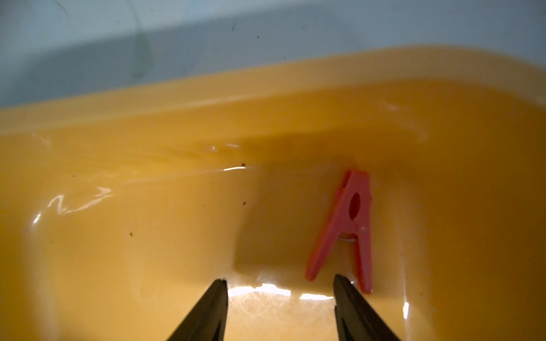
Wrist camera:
Give me the range from the camera to point column 52, row 205. [centimeters] No need to be exact. Number only.
12
From the camera, how far is point column 139, row 257 (centimeters)? No need to be exact. Number only.
12
From this vantage point, how far off is point column 274, row 149 (centimeters)? No need to be exact. Number only.
10
Based on this photo, what's the distance between point column 52, row 205 and point column 374, row 189 (centimeters)? No need to be exact. Number only.
19
From where this photo was taken, how far away is point column 326, row 248 (centimeters)? No need to be exact. Number only.
10
point column 109, row 230 further than 6.2 cm from cam
(yes/no)
yes
Quick one: depth of point column 374, row 189 (centimeters)? No need to be exact. Number only.
10
Guess how far point column 349, row 10 is from the lens. [centimeters] No need to be exact. Number only.
10
